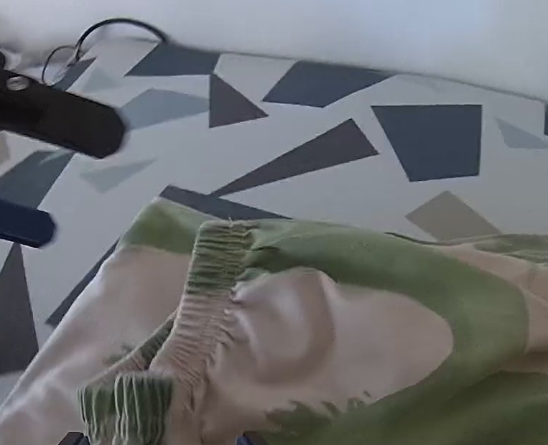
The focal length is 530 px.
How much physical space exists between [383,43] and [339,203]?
26.7cm

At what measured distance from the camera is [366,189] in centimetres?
37.6

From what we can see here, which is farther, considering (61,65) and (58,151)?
(61,65)

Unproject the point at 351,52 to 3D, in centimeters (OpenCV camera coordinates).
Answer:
(9.0, -18.7, 56.8)

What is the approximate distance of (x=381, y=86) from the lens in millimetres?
515

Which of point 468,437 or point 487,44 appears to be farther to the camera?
point 487,44

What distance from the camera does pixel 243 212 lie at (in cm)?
36.2

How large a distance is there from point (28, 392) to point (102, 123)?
0.140 m

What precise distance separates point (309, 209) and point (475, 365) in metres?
0.188

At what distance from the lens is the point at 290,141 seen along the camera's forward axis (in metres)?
0.437

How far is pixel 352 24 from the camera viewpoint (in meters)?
0.551

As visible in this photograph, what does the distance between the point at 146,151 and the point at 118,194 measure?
63 millimetres

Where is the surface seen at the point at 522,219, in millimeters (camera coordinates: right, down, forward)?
(173, -8, 345)

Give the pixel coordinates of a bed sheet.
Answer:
[332,123]

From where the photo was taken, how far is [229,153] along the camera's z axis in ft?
1.404

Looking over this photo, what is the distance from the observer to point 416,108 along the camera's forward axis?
0.475 m

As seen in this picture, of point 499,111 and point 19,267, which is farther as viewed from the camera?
point 499,111

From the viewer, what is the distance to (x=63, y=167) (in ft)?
1.423
